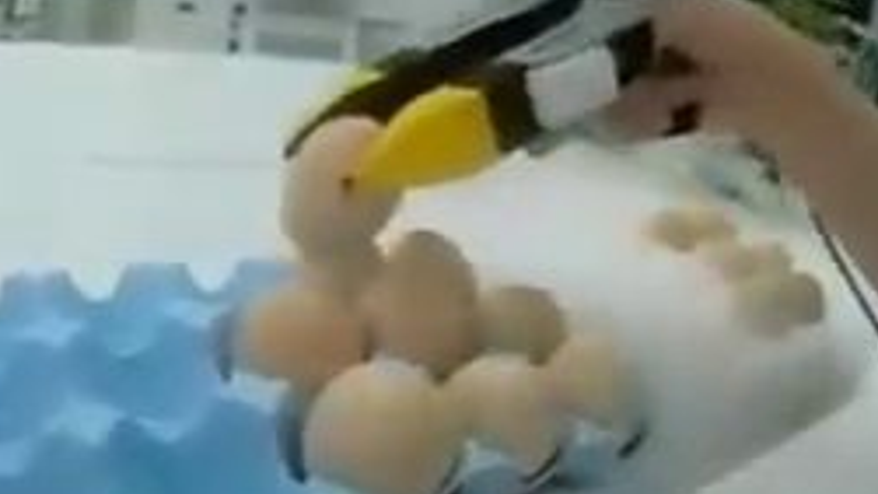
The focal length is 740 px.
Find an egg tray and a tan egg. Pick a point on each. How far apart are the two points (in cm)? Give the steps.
Egg tray: pixel (96, 439), depth ~ 17.3 cm
Tan egg: pixel (383, 436), depth ~ 18.2 cm
Gap in the image plane ~ 7.1 cm
Depth gap = 18.2 - 17.3 = 0.9 cm
Total distance = sqrt(gap in the image plane**2 + depth gap**2) = sqrt(7.1**2 + 0.9**2) = 7.2 cm
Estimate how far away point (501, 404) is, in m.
0.206
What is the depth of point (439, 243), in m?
0.308
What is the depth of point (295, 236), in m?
0.255
